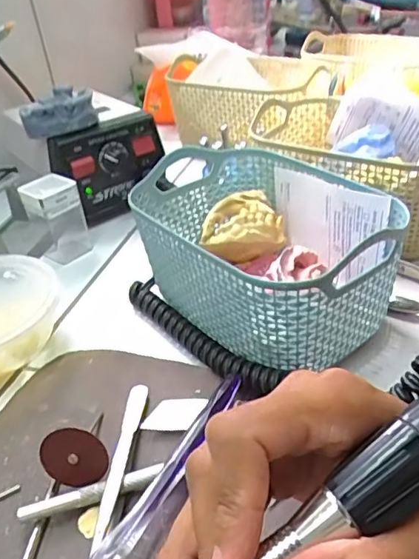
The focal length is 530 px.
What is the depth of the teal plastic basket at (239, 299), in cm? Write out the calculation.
Edge pixels: (132, 216), (410, 216)
True span ~ 18.5 cm
Span in the image = 410 - 132 = 278 px
Depth = focal length * true span / span in the image = 530 * 18.5 / 278 = 35.3 cm
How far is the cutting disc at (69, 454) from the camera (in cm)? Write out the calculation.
Edge pixels: (39, 457), (109, 457)
True span ~ 3.5 cm
Span in the image = 109 - 39 = 70 px
Depth = focal length * true span / span in the image = 530 * 3.5 / 70 = 26.5 cm
